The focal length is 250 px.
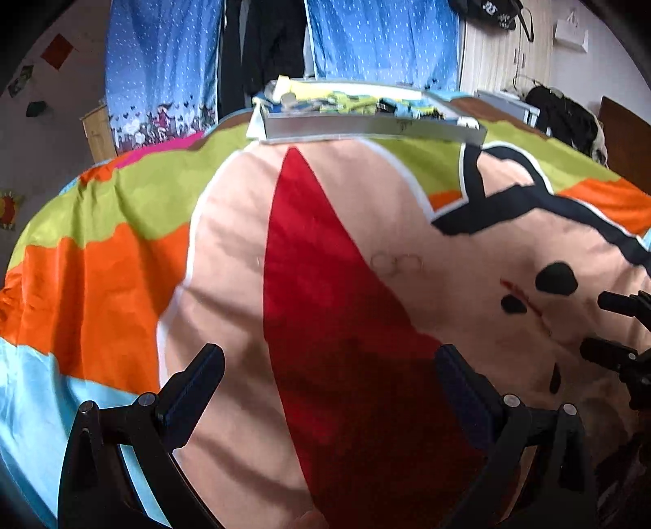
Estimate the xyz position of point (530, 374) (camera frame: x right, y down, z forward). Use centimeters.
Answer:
(13.4, 6.6, 11.3)

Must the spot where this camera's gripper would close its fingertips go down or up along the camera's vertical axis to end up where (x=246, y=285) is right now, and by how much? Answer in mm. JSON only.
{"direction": "up", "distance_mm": 25}

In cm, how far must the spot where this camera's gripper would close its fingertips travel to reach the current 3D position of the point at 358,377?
3.3

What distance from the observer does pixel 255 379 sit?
0.13 meters

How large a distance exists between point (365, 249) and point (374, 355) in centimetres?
12.7

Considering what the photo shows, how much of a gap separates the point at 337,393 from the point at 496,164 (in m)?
0.40

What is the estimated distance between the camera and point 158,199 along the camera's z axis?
10.26 inches

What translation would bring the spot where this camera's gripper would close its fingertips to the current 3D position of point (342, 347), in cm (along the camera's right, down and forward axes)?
(1.0, 1.3, 2.6)

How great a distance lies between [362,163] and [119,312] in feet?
0.98

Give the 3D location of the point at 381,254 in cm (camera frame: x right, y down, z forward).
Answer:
(5.6, -2.0, 25.1)

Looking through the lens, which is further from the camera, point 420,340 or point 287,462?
point 420,340

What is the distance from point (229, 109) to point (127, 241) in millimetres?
951

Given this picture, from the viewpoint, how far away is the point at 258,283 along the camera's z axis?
8.04 inches

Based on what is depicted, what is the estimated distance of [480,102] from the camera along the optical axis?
457 millimetres

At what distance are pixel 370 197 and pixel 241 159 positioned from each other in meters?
0.16

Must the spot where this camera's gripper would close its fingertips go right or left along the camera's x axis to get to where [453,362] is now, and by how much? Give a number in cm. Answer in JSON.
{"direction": "right", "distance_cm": 5.3}

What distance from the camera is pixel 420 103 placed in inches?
16.55

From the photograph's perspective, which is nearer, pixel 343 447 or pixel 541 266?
pixel 343 447

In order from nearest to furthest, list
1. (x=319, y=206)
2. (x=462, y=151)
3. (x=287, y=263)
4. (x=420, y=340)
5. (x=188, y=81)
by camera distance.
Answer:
(x=420, y=340) < (x=287, y=263) < (x=319, y=206) < (x=462, y=151) < (x=188, y=81)

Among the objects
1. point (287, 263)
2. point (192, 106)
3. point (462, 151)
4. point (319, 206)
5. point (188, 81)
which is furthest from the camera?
point (192, 106)

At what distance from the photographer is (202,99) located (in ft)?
2.45

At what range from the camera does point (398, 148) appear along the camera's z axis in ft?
0.95

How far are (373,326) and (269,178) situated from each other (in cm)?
19.6

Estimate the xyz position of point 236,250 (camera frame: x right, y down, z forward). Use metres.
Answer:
(-0.084, -0.021, 0.220)

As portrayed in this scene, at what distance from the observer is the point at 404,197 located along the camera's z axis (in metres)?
0.28

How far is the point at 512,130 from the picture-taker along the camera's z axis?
363 millimetres
